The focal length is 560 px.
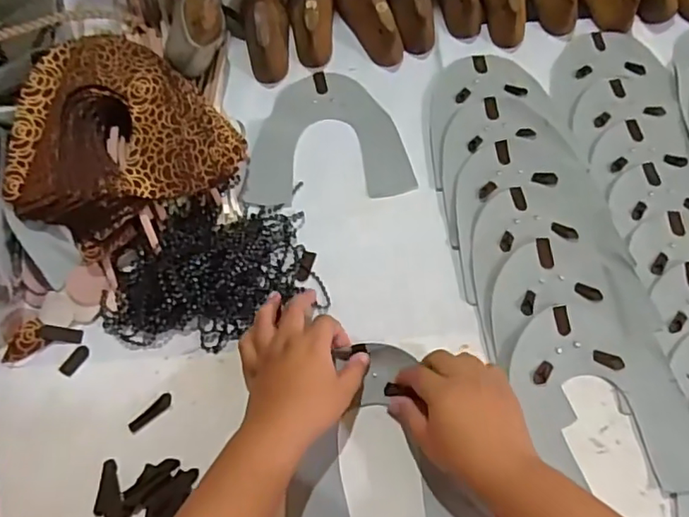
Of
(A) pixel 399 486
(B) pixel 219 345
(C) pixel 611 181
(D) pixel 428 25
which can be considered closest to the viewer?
(A) pixel 399 486

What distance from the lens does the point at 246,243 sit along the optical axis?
1.689ft

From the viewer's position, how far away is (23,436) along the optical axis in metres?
0.457

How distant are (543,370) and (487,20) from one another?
0.406 meters

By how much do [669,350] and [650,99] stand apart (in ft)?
0.914

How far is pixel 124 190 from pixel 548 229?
383mm

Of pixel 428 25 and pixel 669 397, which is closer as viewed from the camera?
pixel 669 397

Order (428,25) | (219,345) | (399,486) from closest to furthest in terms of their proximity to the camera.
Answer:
(399,486)
(219,345)
(428,25)

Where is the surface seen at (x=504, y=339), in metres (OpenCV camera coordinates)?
(0.137, 0.069, 0.483)

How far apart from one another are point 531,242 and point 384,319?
0.155 m

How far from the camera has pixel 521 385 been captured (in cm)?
46.8

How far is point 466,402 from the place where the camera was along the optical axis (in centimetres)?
38.6

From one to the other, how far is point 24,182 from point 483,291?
16.17 inches

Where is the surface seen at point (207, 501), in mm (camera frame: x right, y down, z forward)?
(-86, 152, 354)

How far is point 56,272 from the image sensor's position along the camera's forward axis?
0.492 m

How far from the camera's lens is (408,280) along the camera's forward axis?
522 millimetres

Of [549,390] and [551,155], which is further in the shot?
[551,155]

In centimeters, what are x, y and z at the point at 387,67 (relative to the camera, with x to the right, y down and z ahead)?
(4.7, -21.1, 62.1)

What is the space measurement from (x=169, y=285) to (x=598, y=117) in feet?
1.515

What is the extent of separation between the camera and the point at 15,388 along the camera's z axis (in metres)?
0.478

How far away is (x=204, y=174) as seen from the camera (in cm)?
49.2

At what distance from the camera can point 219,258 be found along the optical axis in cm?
49.8

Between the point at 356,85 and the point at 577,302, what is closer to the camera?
the point at 577,302
